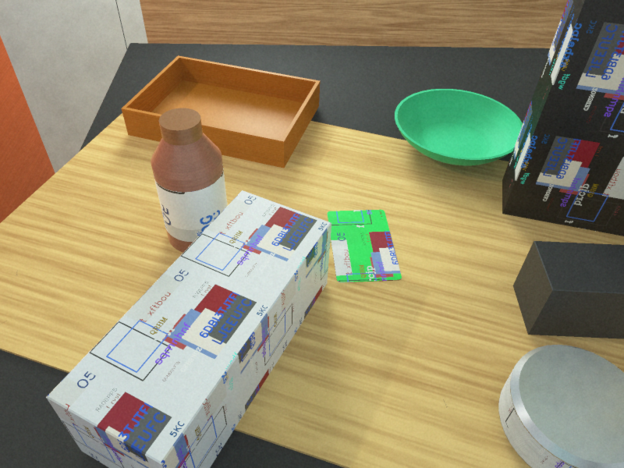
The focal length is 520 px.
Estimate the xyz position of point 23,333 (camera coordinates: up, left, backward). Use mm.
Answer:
(-73, 212, -385)

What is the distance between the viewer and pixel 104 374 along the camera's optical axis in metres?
0.286

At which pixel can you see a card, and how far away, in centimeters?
(363, 246), 45.7 centimeters

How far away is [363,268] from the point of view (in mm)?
439

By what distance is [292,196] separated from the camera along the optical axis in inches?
19.80

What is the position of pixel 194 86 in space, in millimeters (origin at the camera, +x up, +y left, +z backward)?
(178, 143, -637)

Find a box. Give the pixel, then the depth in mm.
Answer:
(198, 341), 303 mm

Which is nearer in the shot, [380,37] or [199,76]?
[199,76]

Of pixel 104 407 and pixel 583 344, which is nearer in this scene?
pixel 104 407

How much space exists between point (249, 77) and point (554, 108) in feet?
1.133

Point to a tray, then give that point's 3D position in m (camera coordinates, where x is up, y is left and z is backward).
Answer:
(229, 108), at (0.145, 0.095, -0.606)

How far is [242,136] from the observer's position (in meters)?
0.521

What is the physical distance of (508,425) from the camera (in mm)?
331

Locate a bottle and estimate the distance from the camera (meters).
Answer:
[187, 177], 0.389 meters

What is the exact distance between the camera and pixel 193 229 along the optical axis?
425 millimetres

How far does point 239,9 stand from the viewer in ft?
2.726

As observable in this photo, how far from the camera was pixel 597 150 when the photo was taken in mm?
426

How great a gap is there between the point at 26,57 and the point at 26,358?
1.112 m

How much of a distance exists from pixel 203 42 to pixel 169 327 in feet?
2.216

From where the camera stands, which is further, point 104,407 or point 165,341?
point 165,341

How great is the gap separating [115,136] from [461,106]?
0.386m
